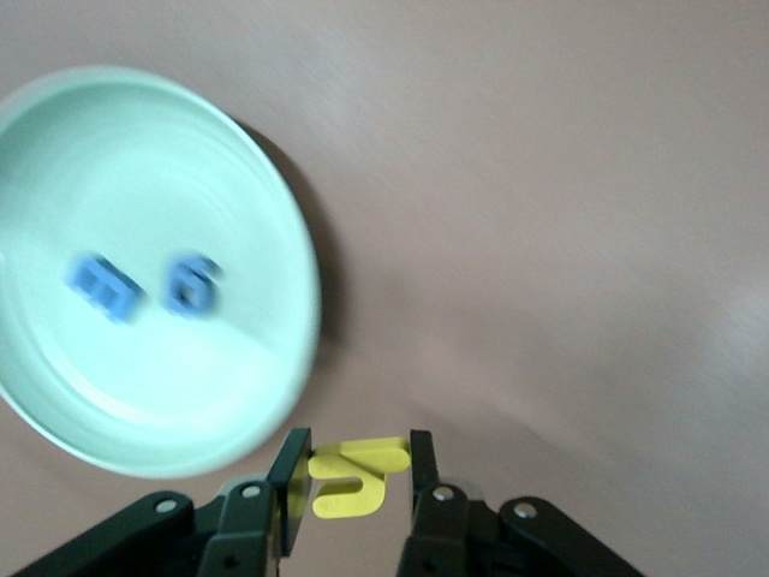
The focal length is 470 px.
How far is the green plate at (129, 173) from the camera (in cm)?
23.0
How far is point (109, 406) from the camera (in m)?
0.263
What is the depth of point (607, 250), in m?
0.214
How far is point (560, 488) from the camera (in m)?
0.237
